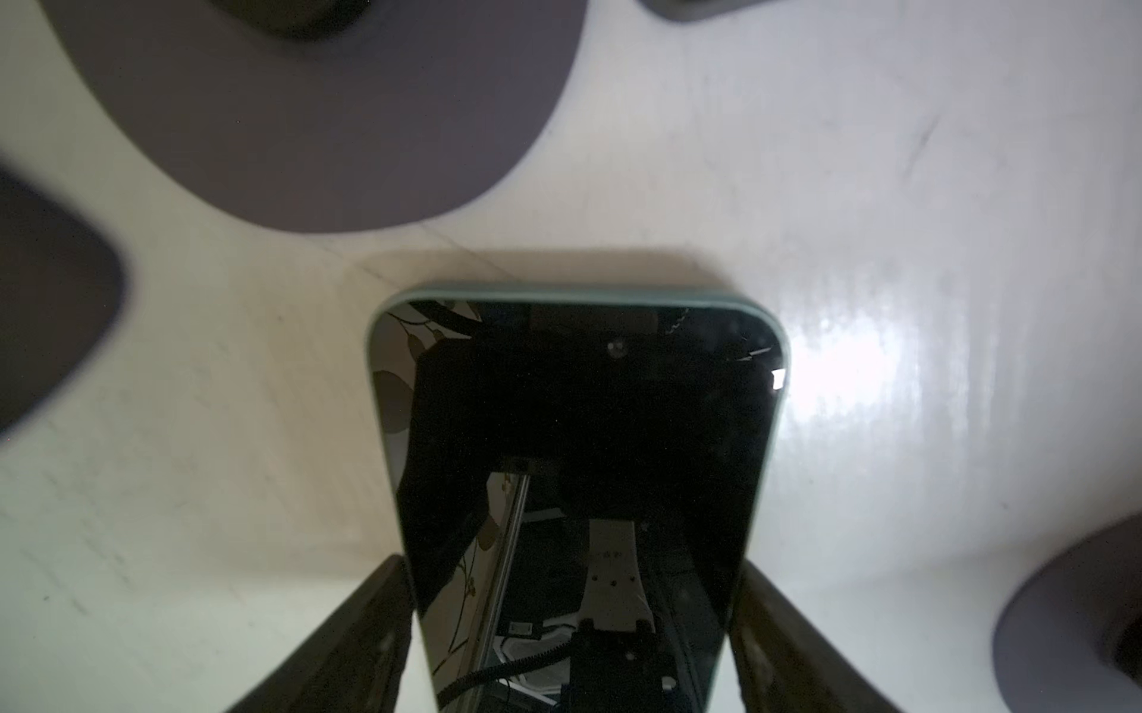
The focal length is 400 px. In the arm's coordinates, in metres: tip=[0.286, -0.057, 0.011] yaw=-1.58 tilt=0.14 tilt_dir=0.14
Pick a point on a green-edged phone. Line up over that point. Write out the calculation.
Green-edged phone: pixel (574, 432)
Going straight down, the gripper lands at: (570, 578)
Offset right in the image ≈ 0.002 m
Offset up in the image ≈ 0.041 m
Image right, in the arm's axes = (cos(yaw), sin(yaw)) = (cos(-1.58), sin(-1.58)) = (-0.009, -1.000)
Image up, in the arm's axes = (-sin(yaw), cos(yaw)) = (1.000, -0.009)
Move = offset right × image right + offset up × image up = 0.002 × (-0.009, -1.000) + 0.041 × (1.000, -0.009) = (0.041, -0.002) m
New position = tip + move = (0.286, -0.057) + (0.041, -0.002) = (0.327, -0.059) m
Length of the move = √(0.041² + (-0.002)²) = 0.041 m
Lined up to begin with (within 0.02 m)? 0.041 ≥ 0.02, so no
